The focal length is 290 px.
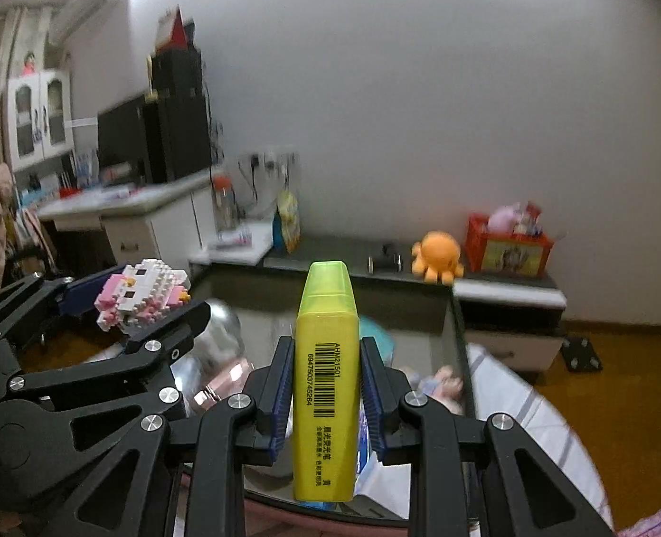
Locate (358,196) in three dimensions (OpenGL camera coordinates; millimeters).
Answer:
(120, 305, -1212)

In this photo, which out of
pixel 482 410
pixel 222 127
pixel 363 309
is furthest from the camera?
pixel 222 127

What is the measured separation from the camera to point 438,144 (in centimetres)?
103.3

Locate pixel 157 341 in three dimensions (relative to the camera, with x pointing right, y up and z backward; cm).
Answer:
(-7.0, -2.9, -10.2)

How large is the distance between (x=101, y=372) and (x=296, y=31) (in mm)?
1321

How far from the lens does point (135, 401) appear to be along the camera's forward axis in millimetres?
72

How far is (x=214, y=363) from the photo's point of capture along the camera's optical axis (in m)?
0.216

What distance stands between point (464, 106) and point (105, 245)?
2508 millimetres

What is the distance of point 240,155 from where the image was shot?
48.61 inches

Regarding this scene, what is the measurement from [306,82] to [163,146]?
2.064ft

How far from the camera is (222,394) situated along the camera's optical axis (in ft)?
0.596

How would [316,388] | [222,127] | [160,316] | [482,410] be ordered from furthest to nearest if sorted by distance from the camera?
[222,127]
[482,410]
[160,316]
[316,388]

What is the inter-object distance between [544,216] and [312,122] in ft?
3.604

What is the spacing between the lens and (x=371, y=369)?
9.2 cm

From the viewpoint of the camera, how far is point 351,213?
49.49 inches

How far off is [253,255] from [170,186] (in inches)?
17.14

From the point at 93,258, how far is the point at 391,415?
2606mm

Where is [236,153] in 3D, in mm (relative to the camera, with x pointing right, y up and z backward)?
(-432, 537, -1236)

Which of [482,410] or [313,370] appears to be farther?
[482,410]

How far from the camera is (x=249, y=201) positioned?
4.324 ft

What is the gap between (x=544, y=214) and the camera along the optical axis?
1.035 meters

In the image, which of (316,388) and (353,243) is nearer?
(316,388)
